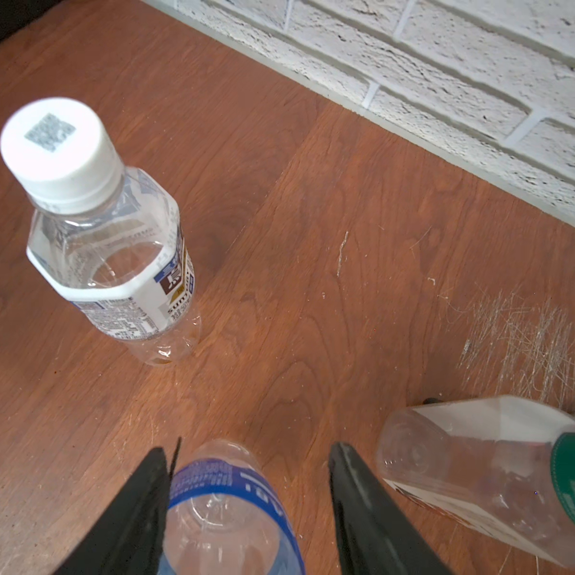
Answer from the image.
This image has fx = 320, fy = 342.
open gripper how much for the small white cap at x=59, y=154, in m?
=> About 0.027 metres across.
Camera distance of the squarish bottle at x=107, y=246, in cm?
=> It's 11.5 centimetres away.
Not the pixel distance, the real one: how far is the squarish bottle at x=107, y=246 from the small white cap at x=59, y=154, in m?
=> 0.033 metres or so.
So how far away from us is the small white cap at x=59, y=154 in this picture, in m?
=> Depth: 0.091 metres.
